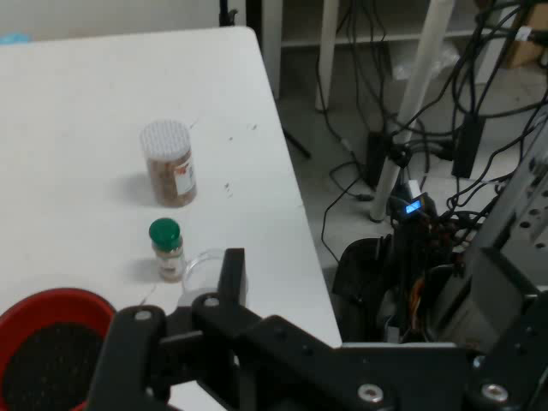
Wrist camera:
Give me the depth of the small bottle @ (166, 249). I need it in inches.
24.4
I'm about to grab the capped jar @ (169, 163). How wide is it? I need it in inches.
2.4
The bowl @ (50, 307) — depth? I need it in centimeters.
61.5
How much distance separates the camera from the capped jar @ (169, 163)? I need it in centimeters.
67.9
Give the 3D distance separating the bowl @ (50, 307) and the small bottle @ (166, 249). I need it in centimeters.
15.0
